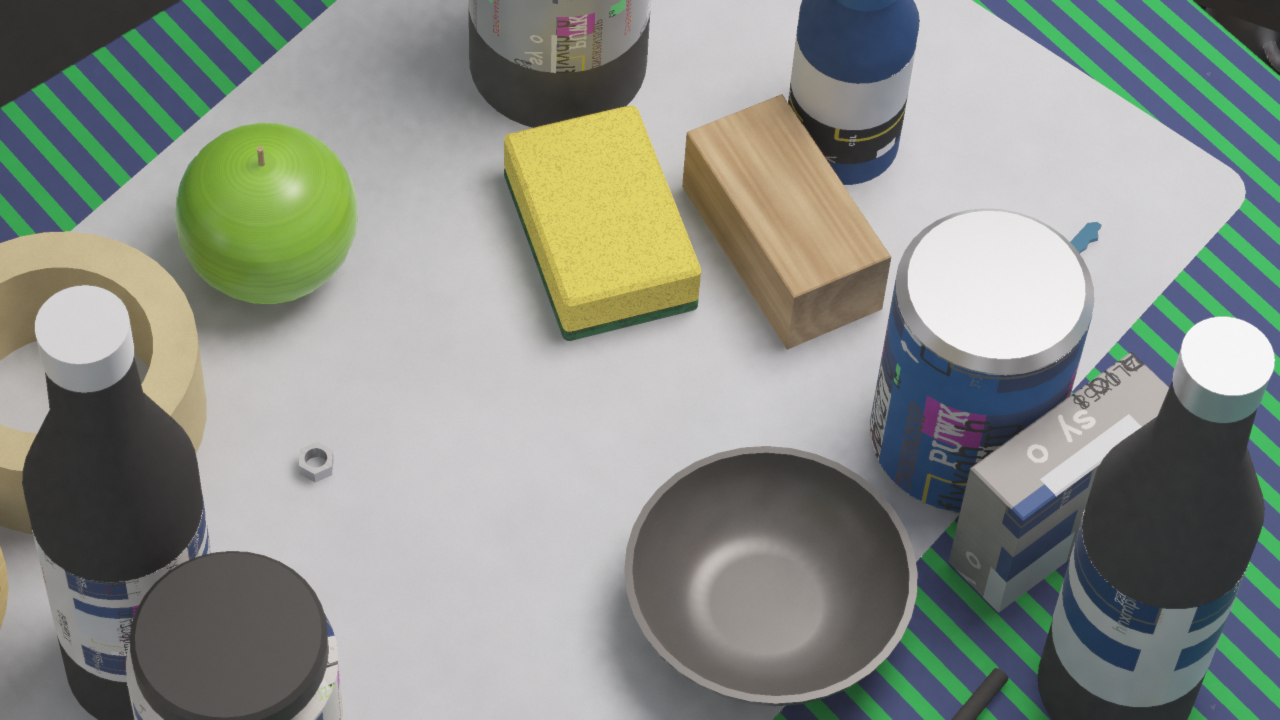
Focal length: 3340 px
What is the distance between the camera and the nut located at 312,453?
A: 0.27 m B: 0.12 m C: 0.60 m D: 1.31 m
D: 1.31 m
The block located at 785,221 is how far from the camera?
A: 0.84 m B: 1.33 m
B: 1.33 m
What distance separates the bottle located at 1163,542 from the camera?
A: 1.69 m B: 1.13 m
B: 1.13 m
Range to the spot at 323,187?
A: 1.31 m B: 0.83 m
A: 1.31 m
